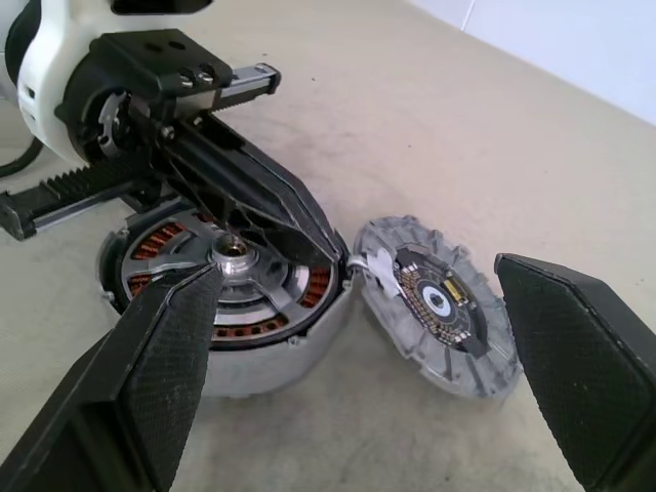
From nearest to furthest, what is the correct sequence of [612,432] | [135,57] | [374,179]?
[612,432] → [135,57] → [374,179]

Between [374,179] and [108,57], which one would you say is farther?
[374,179]

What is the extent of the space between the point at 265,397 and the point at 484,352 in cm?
8.4

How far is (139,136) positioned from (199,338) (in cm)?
8.3

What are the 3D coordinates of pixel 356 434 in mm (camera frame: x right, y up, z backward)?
(11, -62, -136)

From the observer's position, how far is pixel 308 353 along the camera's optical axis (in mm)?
137

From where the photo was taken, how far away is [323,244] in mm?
132

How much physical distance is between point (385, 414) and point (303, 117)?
21.3 centimetres

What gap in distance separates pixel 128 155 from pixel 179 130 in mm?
20

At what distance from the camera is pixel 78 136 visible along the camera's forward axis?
5.11 inches

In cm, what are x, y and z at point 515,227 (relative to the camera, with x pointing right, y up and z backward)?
(11.1, 1.3, -23.3)

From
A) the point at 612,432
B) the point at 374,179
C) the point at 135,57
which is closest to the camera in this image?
the point at 612,432

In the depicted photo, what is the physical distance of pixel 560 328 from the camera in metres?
0.075

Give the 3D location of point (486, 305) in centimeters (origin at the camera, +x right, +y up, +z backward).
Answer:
(7.0, -2.4, -17.3)

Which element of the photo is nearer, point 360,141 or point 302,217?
point 302,217

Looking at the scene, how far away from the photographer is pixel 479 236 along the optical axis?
0.712 ft

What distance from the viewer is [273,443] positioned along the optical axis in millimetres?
129

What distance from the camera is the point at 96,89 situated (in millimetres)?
124

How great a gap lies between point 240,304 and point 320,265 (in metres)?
0.029

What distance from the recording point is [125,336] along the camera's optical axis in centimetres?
6.4

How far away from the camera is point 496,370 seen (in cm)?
15.0

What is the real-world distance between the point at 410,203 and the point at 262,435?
0.149 metres

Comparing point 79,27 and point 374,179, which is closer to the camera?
point 79,27
